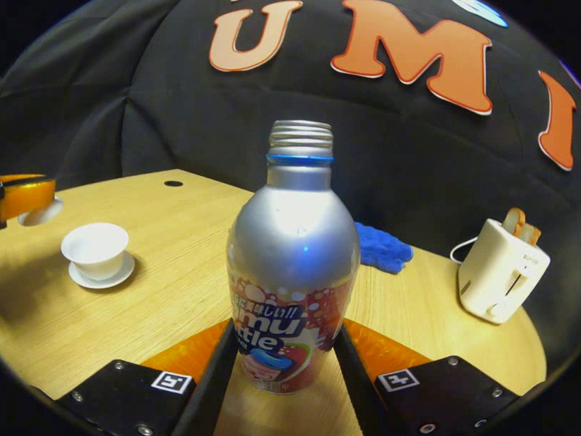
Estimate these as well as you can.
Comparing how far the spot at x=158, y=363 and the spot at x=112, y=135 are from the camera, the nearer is the spot at x=158, y=363.
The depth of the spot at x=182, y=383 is 58 mm.
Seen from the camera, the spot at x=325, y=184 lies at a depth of 88 mm.
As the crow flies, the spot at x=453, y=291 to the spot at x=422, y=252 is 146 mm.
